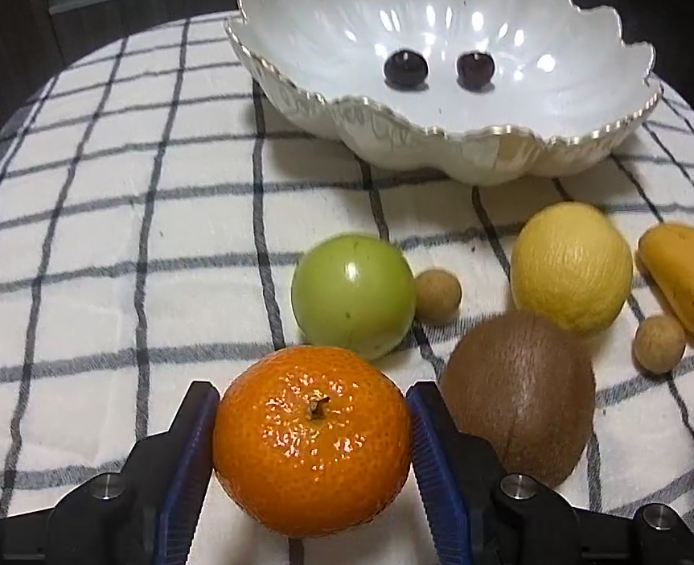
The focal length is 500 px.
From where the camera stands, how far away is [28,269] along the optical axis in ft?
0.74

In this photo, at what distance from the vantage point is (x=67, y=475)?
0.528ft

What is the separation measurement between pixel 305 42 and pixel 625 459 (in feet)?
1.10

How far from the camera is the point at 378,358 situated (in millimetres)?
204

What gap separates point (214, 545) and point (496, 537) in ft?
0.39

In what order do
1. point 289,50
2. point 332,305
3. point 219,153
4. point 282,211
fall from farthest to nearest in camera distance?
point 289,50 > point 219,153 > point 282,211 > point 332,305

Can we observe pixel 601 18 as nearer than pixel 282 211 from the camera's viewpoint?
No

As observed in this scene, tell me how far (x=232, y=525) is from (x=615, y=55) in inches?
14.52

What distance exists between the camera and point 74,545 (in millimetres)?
57

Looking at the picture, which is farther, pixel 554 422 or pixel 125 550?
pixel 554 422

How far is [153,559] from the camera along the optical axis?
0.198 feet

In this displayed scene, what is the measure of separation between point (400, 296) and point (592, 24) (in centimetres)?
29.9

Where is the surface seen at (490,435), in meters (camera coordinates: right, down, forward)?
(0.043, 0.045, 0.138)

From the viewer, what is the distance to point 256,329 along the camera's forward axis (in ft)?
0.69

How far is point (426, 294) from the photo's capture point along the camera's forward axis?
8.14 inches

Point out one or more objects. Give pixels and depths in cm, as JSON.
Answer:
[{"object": "kiwi", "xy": [518, 397], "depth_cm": 14.1}, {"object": "white scalloped bowl", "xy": [447, 144], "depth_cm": 21.3}, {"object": "lemon", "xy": [572, 266], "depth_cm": 17.8}, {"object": "checked cloth", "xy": [93, 285], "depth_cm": 22.1}, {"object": "mandarin", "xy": [313, 446], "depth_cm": 9.5}, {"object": "green apple", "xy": [353, 294], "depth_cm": 17.4}]

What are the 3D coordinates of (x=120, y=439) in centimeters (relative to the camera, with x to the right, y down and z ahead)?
(-8.8, 6.3, 17.3)

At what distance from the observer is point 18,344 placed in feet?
0.65
